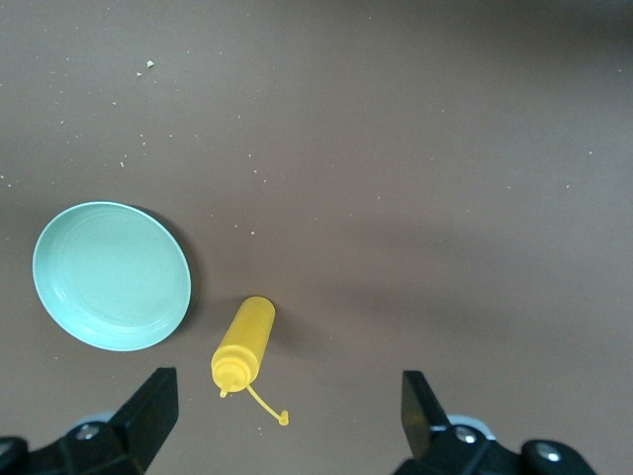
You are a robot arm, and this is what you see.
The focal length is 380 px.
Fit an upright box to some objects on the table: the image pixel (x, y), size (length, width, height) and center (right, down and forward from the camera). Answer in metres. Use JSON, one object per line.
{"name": "yellow squeeze bottle", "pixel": [236, 361], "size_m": [0.088, 0.035, 0.161], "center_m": [-0.057, 0.117, 0.428]}
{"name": "turquoise plate", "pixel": [111, 275], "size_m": [0.193, 0.187, 0.022], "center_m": [-0.260, 0.051, 0.490]}

